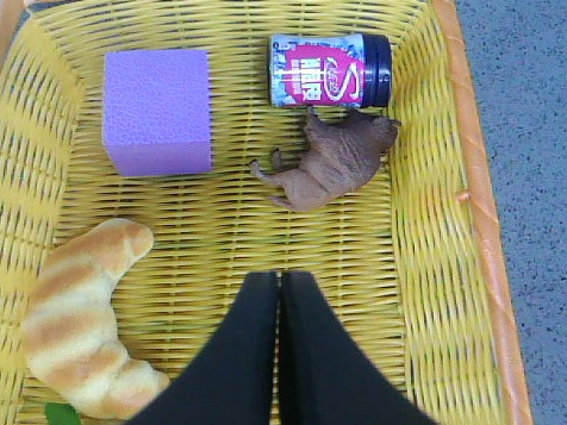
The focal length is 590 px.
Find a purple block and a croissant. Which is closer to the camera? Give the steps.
Purple block: pixel (156, 101), depth ~ 34.1 cm
Croissant: pixel (76, 355), depth ~ 30.7 cm
Comparison: 30.7 < 34.1
Answer: croissant
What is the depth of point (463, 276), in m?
0.317
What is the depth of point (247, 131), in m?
0.400
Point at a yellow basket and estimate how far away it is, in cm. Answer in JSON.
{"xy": [403, 254], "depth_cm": 36.1}
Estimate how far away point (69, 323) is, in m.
0.311
